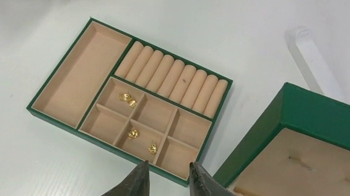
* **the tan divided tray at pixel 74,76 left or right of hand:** Left
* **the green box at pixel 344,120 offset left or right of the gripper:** 8.8 cm right
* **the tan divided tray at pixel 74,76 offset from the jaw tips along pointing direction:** 21.1 cm
